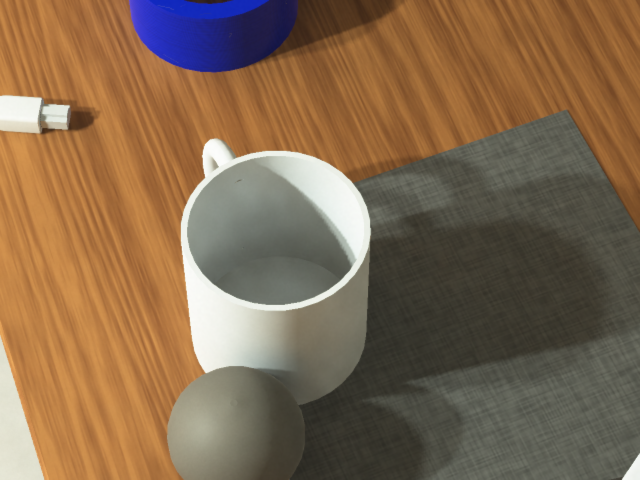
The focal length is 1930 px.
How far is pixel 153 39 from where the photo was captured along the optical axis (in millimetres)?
1087

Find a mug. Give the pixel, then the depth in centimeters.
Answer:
[277,258], 102.0 centimeters

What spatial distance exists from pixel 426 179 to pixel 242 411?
0.21 meters

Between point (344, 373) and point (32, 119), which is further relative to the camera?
point (32, 119)

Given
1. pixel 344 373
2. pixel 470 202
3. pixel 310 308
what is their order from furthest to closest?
1. pixel 470 202
2. pixel 344 373
3. pixel 310 308

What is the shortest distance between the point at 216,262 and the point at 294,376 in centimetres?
8.3

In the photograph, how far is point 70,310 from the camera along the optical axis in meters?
1.01

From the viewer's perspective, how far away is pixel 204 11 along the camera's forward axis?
1.05 m

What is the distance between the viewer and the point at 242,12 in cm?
105.3

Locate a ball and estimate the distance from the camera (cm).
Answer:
[236, 427], 90.0 cm

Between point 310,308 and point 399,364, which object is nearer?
point 310,308

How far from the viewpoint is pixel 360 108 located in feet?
3.54

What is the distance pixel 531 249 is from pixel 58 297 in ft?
0.83

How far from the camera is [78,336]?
3.283ft

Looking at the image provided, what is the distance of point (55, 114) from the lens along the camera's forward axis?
3.480 feet

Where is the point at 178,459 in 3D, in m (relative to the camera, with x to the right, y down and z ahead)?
(-0.067, 0.104, 0.915)

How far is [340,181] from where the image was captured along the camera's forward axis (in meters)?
0.94

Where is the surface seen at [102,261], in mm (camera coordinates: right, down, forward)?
(-116, 11, 1025)

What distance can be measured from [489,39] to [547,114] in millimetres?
61
